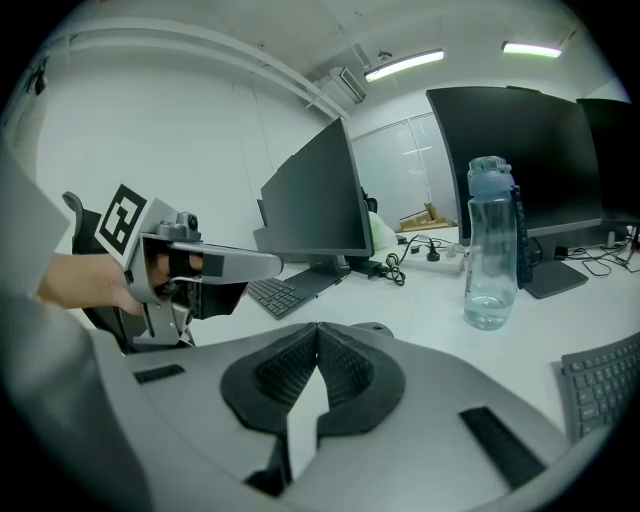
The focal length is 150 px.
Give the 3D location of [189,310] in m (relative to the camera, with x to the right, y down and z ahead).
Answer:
(-0.130, 0.060, 0.118)

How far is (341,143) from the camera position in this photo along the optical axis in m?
0.293

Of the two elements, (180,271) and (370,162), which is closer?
(180,271)

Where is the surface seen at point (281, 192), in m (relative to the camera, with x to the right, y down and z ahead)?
(-0.143, -0.221, 0.544)

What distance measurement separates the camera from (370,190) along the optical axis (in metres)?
2.622

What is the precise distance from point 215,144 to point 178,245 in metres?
1.536

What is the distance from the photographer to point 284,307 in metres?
0.382

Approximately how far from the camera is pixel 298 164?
42.2cm

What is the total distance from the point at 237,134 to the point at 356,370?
1835 millimetres

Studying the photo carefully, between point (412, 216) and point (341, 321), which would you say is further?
point (412, 216)

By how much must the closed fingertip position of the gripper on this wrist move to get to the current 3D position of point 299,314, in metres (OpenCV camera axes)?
(-0.043, 0.108, 0.256)

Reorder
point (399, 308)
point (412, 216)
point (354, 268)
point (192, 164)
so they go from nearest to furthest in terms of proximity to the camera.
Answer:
point (399, 308), point (354, 268), point (192, 164), point (412, 216)

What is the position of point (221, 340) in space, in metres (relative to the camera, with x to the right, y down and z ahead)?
(-0.238, 0.218, 0.298)

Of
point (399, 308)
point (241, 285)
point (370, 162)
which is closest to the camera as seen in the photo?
point (241, 285)

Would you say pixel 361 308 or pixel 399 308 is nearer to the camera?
pixel 399 308

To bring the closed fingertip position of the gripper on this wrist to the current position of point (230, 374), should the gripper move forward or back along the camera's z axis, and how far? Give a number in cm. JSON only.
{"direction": "back", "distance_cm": 6.0}

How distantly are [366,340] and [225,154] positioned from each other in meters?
1.621

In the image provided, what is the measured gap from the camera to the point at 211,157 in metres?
0.998

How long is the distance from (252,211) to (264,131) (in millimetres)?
1011

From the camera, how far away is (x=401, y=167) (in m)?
2.183

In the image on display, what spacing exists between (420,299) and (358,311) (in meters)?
0.145

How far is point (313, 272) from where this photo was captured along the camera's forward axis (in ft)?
1.998

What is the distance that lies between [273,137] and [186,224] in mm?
1951

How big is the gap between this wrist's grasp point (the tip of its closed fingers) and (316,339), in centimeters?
1.4

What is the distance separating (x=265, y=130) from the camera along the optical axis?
142.4 cm

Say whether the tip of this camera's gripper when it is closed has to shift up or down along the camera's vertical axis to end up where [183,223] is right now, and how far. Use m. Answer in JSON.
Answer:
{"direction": "up", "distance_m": 0.083}

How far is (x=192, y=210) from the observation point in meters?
0.907
